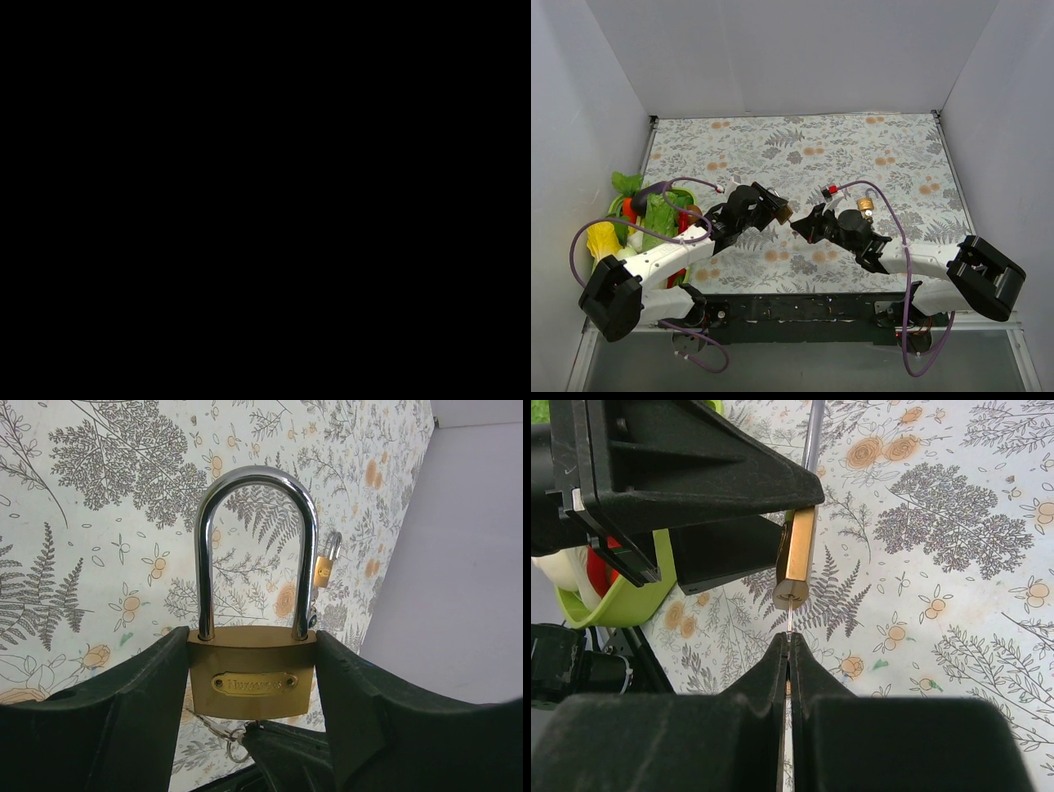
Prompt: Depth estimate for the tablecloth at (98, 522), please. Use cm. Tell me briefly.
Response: The distance from the camera to the tablecloth at (98, 522) is 20.2 centimetres.

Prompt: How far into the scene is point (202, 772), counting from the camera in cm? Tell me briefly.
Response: Looking through the camera, point (202, 772) is about 36.3 centimetres away.

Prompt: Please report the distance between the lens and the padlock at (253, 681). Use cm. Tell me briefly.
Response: From the viewpoint of this photo, the padlock at (253, 681) is 14.2 centimetres away.

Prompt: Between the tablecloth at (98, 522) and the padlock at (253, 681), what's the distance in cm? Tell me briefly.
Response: Between the tablecloth at (98, 522) and the padlock at (253, 681), the distance is 14.3 centimetres.

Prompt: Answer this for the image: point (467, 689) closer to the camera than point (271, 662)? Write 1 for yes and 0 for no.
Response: 0

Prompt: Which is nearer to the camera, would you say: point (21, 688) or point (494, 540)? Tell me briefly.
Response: Of point (21, 688) and point (494, 540), the lower depth value goes to point (21, 688).

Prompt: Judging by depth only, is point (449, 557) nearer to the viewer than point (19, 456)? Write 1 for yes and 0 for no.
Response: 0

